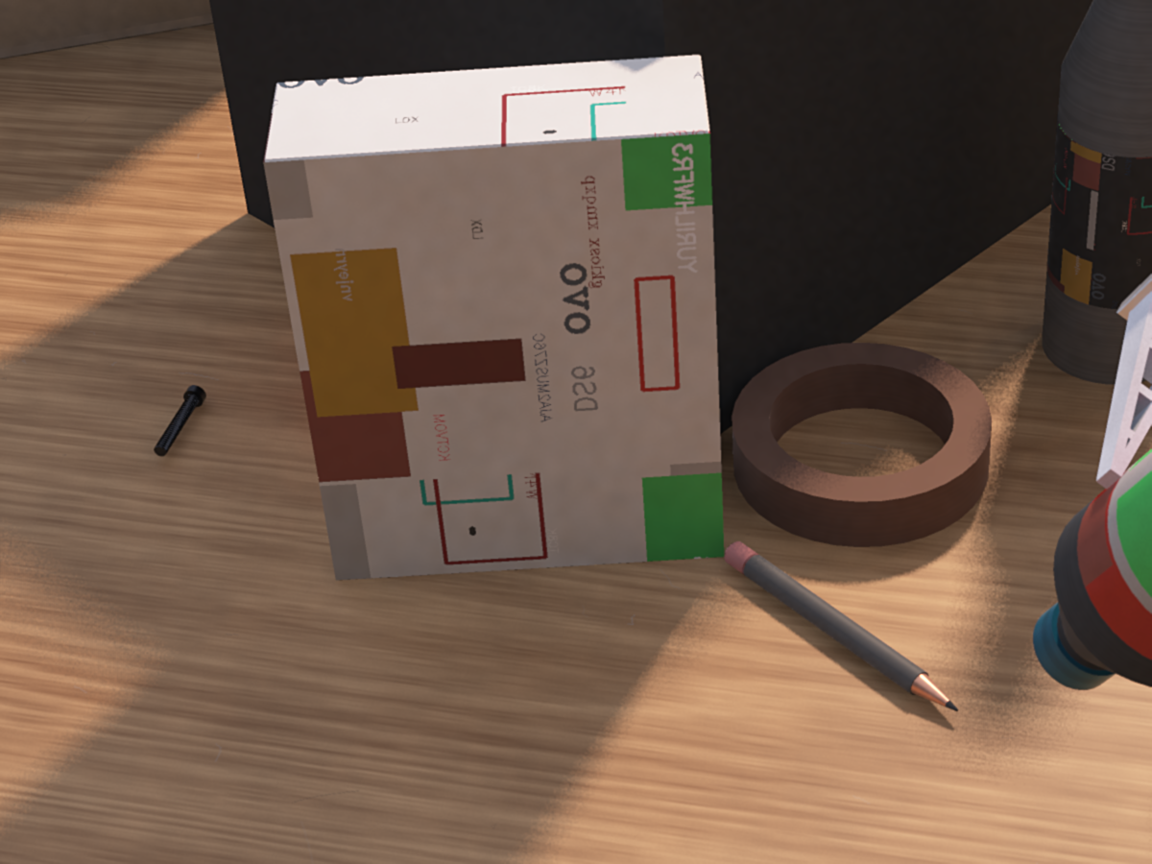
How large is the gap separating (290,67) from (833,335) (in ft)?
0.91

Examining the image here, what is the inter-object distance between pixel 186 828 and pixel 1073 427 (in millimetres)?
408

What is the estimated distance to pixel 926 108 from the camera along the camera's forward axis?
1.01 metres

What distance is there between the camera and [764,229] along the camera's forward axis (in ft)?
3.15

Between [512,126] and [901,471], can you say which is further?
[901,471]

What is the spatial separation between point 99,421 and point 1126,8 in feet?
1.55

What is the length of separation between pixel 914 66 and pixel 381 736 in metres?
0.37

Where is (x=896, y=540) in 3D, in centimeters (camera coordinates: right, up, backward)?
(12.9, -4.3, -93.6)

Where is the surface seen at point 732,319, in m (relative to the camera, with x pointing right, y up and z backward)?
(0.065, 0.047, -0.971)

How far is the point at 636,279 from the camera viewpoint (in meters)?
0.85

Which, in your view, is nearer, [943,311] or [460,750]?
[460,750]

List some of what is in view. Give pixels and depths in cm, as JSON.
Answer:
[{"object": "box", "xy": [504, 313], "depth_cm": 86.1}]

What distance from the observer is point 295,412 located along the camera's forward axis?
3.388 feet

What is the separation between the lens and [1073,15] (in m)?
1.07

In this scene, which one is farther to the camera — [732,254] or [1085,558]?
[732,254]

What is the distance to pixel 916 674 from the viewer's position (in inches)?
34.03

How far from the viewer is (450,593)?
93.1cm

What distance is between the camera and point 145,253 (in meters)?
1.14
